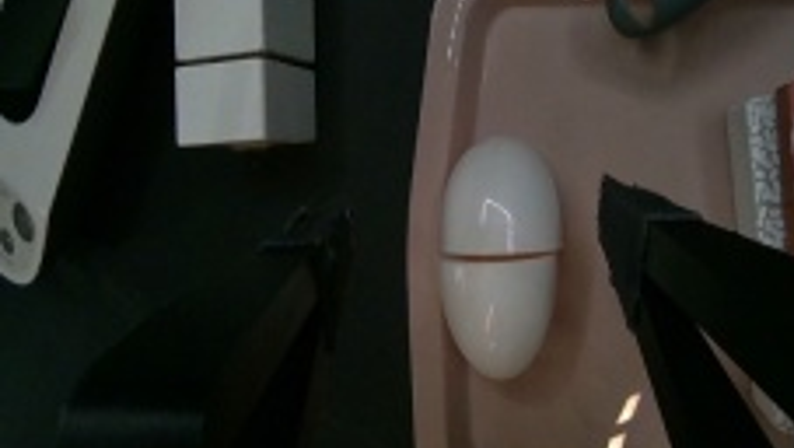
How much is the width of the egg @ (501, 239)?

about 1.4 in

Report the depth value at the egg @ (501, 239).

about 6.3 in

